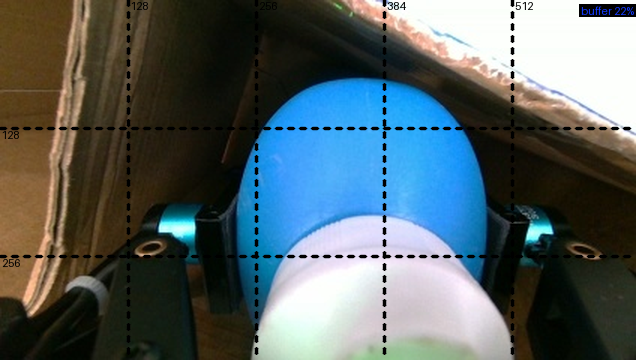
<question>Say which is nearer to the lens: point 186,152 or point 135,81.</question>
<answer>point 135,81</answer>
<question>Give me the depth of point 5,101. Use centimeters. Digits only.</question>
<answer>15.4</answer>
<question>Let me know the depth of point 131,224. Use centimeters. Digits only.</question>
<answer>10.3</answer>
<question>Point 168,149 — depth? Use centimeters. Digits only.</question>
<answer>12.0</answer>
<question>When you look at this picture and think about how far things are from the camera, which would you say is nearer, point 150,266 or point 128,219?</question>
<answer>point 150,266</answer>
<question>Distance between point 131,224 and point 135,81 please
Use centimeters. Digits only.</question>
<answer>4.7</answer>
